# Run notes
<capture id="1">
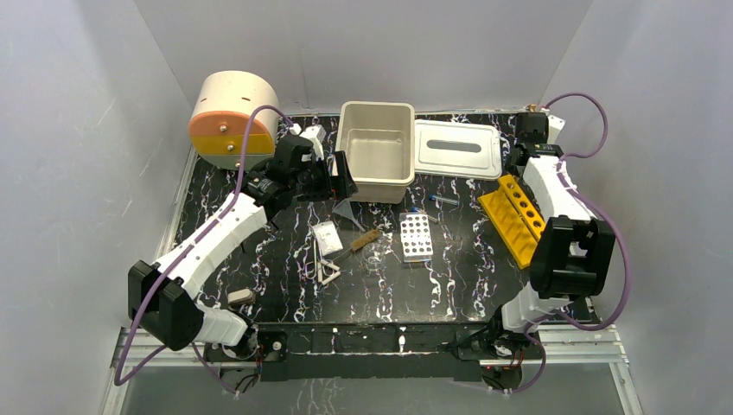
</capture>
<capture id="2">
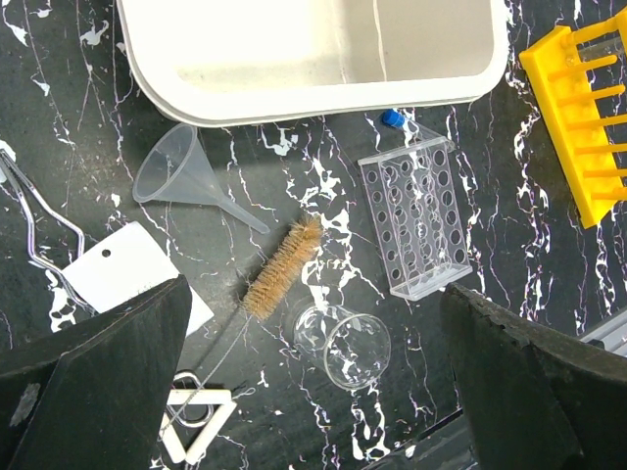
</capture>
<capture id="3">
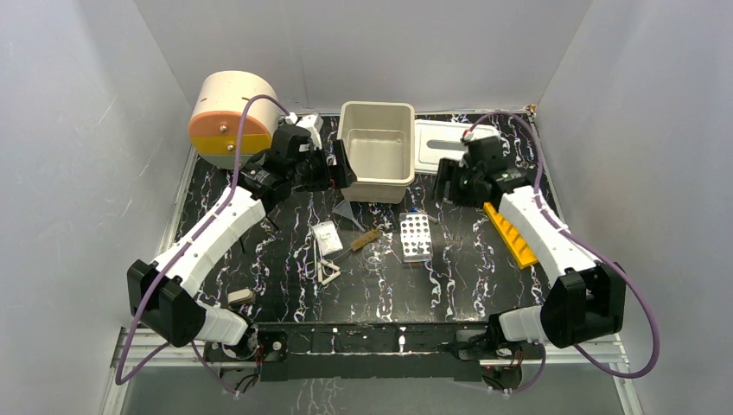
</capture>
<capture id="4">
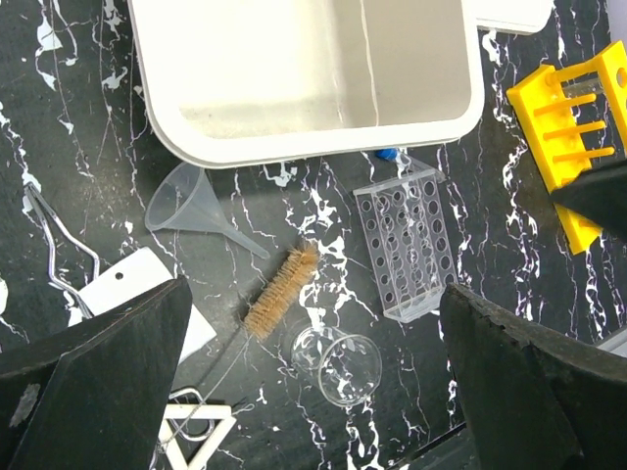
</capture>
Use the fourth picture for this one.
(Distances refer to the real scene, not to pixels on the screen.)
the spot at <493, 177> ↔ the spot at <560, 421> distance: 18.0 in.
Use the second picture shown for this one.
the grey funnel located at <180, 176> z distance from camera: 10.8 in.
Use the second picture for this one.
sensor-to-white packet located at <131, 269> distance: 11.8 in.
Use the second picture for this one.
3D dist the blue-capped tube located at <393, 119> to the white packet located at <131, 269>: 9.9 in.
